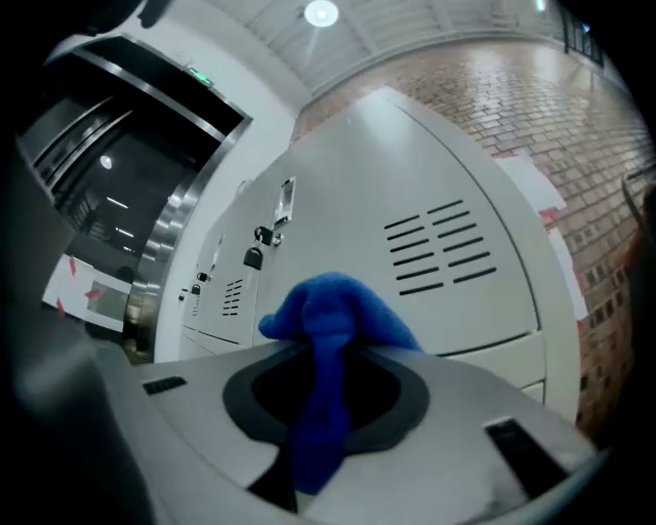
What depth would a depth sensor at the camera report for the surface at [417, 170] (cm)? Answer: roughly 11.9 centimeters
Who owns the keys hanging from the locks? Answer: The photo can't show that.
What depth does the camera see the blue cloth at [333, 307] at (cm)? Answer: roughly 9.1 centimeters
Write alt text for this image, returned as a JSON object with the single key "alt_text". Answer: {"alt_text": "Fisheye view of a blue cloth at a grey gripper, in front of a pale metal cabinet with vent slots and keys in its locks."}
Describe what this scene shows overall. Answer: A fisheye view looks past a grey gripper mount at a light-coloured metal cabinet with vent slots and keys hanging from its locks. A bright blue piece of fabric is in front of the cabinet, at the gripper. Around it are a brick-patterned surface, white walls, a ceiling light and a dark, metal-framed opening.
